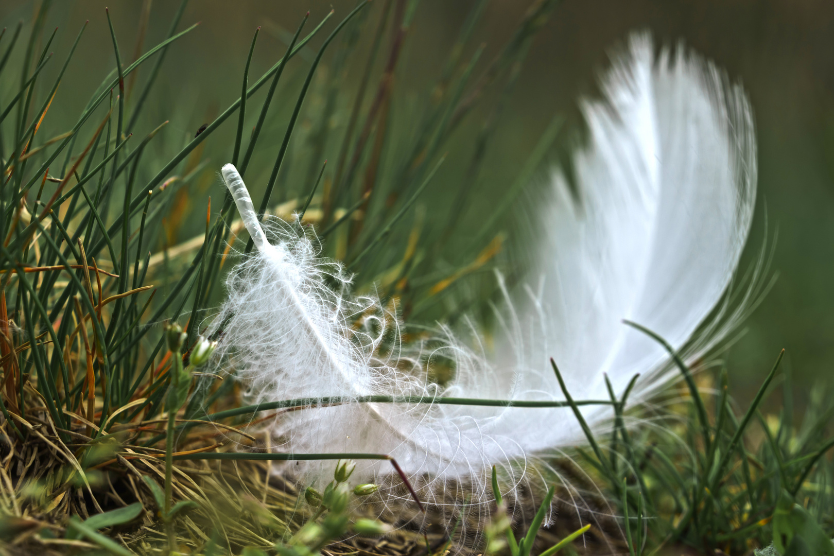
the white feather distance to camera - 87 mm
